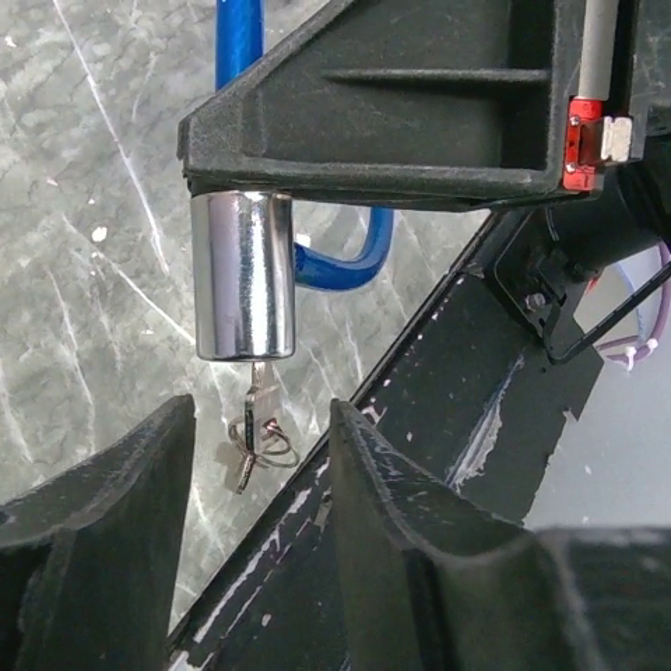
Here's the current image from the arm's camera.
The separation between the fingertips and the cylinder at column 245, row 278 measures 3 centimetres.
